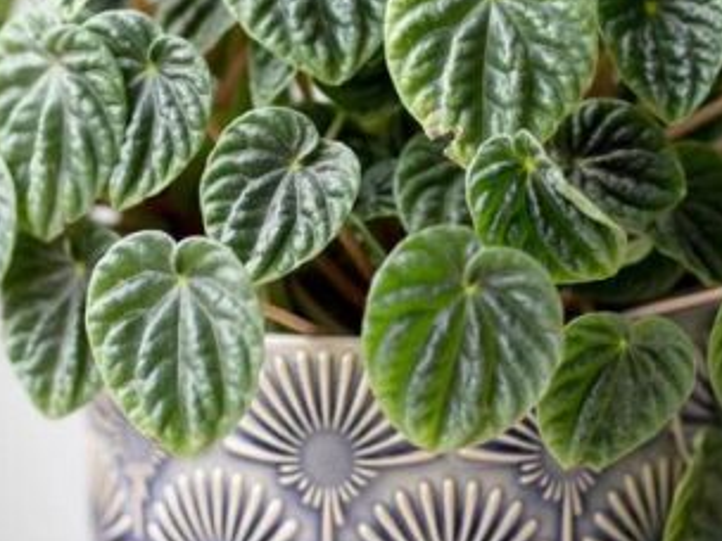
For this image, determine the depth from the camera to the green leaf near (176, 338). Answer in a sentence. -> The green leaf near (176, 338) sits about 0.660 meters away.
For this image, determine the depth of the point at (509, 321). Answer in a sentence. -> The point at (509, 321) sits about 0.647 meters away.
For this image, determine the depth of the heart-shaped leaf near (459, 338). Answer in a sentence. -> The heart-shaped leaf near (459, 338) sits about 0.647 meters away.
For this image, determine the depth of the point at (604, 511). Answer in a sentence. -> The point at (604, 511) sits about 0.725 meters away.
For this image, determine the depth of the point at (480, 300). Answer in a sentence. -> The point at (480, 300) sits about 0.648 meters away.
